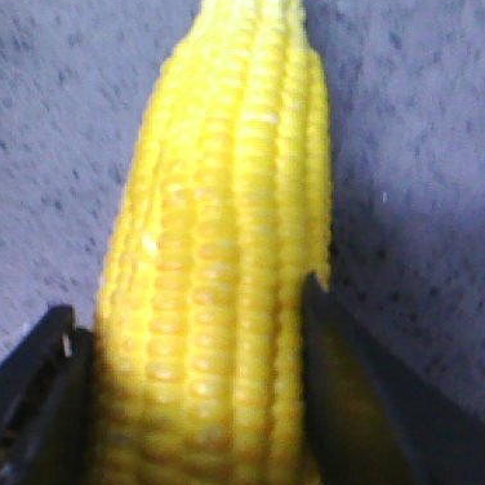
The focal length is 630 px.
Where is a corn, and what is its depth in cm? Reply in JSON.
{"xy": [223, 226], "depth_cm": 10.4}
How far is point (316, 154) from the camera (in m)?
0.124
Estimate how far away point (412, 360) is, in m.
0.159
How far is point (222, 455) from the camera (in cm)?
8.7
